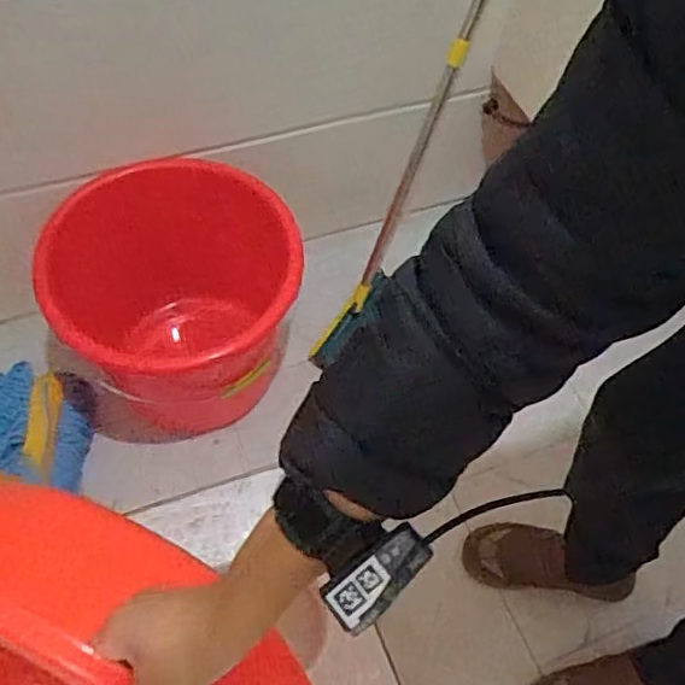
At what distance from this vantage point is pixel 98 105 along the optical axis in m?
0.995

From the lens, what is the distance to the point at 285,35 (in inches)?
41.46

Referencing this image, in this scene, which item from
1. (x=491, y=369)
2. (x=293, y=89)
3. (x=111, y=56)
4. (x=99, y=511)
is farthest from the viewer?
(x=293, y=89)

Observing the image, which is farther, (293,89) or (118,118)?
(293,89)

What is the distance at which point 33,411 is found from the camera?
1055 millimetres

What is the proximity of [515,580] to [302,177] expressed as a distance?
750mm

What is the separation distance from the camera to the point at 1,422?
1058 mm

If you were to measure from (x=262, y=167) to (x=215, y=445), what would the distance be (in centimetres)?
47.3

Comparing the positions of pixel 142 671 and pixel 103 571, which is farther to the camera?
pixel 103 571

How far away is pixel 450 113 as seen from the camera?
4.037ft

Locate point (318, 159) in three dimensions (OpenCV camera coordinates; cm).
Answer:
(-4.1, -31.7, 119.0)

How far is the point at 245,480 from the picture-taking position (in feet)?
3.671

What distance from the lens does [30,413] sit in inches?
41.50

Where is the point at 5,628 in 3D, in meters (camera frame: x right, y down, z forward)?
(-0.229, 0.195, 0.466)

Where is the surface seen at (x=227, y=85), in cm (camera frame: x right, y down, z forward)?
(-18.6, -41.5, 110.6)

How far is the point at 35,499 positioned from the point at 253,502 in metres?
0.534

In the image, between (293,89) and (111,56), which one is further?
(293,89)

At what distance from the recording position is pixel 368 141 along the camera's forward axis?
3.955ft

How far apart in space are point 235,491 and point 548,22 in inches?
36.81

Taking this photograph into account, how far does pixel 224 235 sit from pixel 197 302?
0.155 metres

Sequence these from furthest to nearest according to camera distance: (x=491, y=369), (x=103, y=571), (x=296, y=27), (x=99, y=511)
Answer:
(x=296, y=27) → (x=99, y=511) → (x=103, y=571) → (x=491, y=369)

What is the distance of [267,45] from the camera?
105.6 centimetres

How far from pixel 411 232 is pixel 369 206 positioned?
0.096m
